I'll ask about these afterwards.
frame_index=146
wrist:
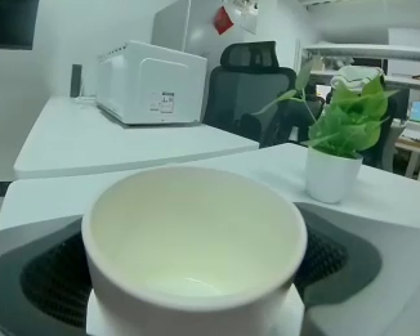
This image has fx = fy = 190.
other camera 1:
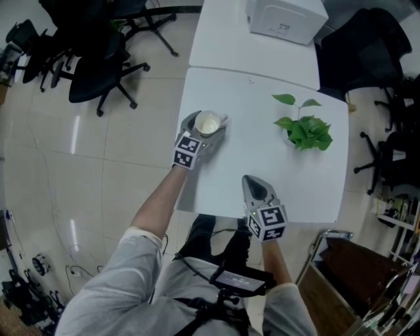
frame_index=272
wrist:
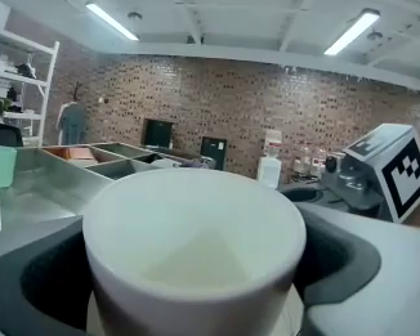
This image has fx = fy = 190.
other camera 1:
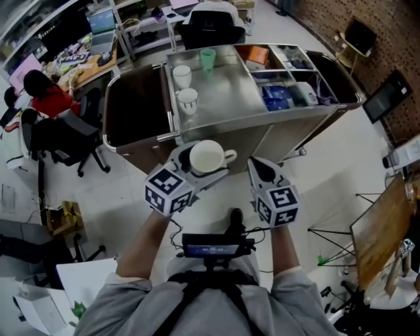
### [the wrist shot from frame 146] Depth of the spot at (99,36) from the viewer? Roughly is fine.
1000mm

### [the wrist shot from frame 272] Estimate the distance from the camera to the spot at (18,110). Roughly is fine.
1550mm

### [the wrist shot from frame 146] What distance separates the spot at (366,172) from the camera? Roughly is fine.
477mm

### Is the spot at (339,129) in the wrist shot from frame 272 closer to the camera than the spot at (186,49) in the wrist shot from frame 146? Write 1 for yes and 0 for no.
0

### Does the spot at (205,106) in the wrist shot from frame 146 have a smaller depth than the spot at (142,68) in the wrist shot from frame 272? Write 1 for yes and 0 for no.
1

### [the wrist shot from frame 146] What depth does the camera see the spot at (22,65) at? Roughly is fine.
767mm

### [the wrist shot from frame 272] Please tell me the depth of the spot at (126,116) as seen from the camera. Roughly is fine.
3533mm

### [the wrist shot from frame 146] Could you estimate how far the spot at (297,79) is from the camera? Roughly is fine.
296mm

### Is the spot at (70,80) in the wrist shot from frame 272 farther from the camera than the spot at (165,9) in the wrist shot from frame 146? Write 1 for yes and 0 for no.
1

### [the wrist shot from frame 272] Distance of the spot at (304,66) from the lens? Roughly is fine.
2927mm

